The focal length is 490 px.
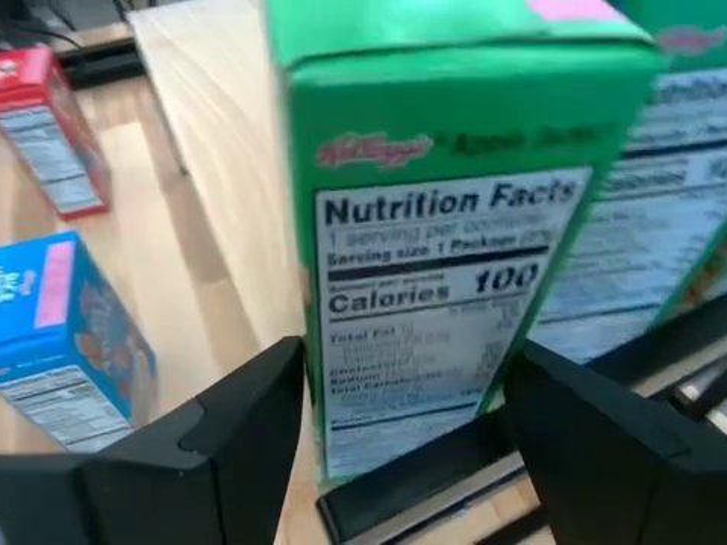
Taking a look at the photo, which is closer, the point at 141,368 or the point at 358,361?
the point at 358,361

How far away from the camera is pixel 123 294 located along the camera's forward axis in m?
0.38

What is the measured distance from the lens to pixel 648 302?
0.380 ft

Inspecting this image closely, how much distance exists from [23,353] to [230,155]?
128 millimetres

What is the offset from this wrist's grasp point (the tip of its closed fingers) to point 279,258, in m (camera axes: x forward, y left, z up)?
(0.086, 0.043, 0.025)

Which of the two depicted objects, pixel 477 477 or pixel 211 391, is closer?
pixel 211 391

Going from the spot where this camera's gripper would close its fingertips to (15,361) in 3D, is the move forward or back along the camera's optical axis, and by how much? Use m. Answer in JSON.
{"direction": "forward", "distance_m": 0.102}

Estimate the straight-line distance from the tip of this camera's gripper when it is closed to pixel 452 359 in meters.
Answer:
0.02

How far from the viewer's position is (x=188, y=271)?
0.40 metres

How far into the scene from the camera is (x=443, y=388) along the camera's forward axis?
0.10m

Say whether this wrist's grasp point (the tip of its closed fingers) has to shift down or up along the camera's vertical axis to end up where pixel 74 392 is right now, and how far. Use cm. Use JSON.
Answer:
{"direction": "down", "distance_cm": 4.0}

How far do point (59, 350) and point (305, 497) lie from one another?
0.497 feet

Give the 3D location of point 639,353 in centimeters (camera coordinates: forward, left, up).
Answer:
(12.8, -7.2, -2.1)

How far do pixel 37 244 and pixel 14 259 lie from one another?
12 mm

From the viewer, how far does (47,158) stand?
39.3 cm

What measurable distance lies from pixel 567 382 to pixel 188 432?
5.9 centimetres

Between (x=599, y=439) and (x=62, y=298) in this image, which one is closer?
(x=599, y=439)

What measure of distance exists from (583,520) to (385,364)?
39mm

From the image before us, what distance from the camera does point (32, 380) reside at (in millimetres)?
223

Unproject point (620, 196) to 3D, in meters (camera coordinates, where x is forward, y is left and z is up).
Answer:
(0.089, -0.047, 0.014)

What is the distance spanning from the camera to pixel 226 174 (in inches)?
9.13

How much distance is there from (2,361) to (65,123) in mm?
256

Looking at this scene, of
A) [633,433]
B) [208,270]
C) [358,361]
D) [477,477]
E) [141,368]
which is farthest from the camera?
[208,270]

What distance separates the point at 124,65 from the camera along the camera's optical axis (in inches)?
23.82

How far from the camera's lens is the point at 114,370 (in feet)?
0.85

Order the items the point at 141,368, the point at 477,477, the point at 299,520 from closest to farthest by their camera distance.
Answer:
1. the point at 477,477
2. the point at 299,520
3. the point at 141,368

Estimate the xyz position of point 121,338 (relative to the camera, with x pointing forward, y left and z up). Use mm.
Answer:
(283, 141, -38)
